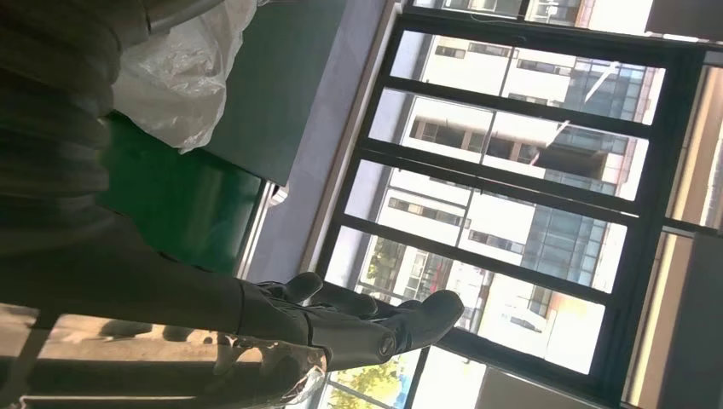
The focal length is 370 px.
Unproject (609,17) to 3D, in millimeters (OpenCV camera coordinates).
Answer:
(1640, -1268, 2395)

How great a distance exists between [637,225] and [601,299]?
1.618ft

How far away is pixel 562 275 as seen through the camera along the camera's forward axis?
2.336 m

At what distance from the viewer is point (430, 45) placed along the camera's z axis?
9.505ft

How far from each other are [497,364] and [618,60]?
2145mm

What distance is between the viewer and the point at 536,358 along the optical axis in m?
2.200

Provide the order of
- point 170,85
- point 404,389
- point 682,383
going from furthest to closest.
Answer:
point 404,389, point 682,383, point 170,85

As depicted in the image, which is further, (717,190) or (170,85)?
(717,190)

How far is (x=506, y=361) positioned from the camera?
88.56 inches

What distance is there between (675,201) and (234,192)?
8.169 ft

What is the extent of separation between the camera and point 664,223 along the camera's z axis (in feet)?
6.883

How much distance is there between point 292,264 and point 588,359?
6.140 ft

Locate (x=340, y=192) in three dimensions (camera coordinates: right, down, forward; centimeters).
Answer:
(-13.9, -12.0, 257.1)

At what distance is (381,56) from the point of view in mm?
2592

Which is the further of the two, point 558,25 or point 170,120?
point 558,25

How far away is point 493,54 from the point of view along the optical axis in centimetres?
274.0

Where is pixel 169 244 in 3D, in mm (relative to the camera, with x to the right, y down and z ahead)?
(-271, 49, 518)

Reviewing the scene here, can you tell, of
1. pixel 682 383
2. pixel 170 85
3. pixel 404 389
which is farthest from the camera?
pixel 404 389

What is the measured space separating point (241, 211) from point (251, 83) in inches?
9.30

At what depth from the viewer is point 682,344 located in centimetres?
178.5

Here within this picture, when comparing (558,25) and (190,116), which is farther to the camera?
(558,25)

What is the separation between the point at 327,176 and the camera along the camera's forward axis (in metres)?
2.392

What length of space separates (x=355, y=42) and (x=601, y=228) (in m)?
1.932
